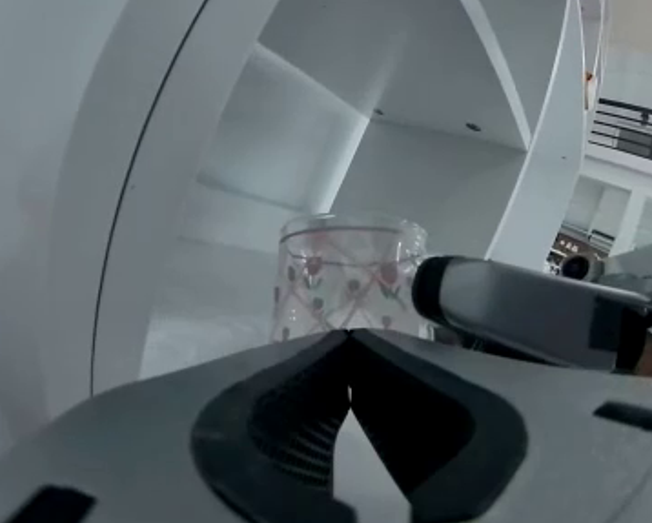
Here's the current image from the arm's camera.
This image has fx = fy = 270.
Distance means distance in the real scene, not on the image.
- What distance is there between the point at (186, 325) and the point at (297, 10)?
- About 9.4 inches
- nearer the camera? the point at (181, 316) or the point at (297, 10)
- The point at (297, 10)
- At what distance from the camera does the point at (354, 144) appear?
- About 14.8 inches
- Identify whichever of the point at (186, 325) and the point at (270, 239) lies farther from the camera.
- The point at (270, 239)
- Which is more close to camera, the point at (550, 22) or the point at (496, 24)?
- The point at (550, 22)
